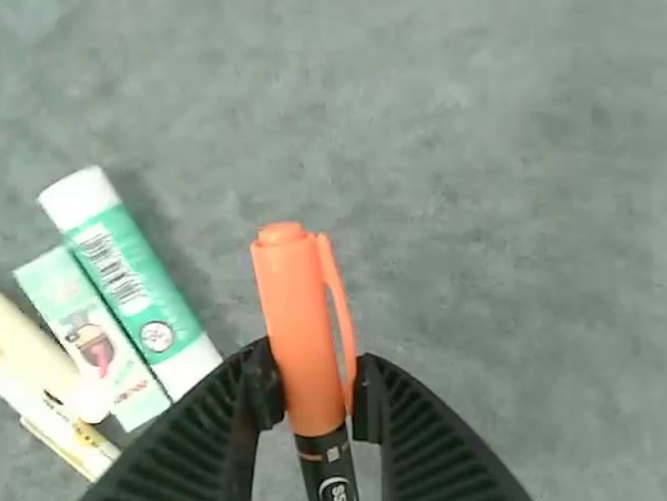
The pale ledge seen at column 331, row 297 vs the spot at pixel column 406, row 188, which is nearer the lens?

This photo doesn't show any pale ledge.

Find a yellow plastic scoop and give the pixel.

I don't see a yellow plastic scoop.

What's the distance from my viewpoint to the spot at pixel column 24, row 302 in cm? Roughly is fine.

Around 19 cm

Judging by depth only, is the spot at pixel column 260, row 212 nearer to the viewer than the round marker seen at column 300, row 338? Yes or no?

No

